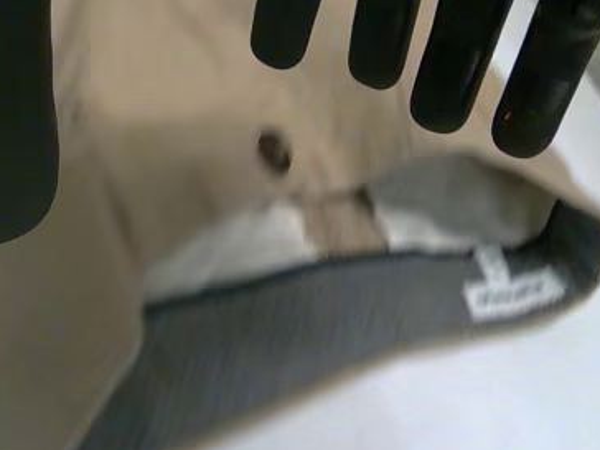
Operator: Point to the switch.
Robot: I don't see a switch.
Operator: please estimate depth for the small white tag
Tell me briefly.
Robot: Maybe 32.2 centimeters.
Operator: please estimate depth for the spot at pixel (498,399)
Tell me briefly.
Robot: About 29.0 centimeters.
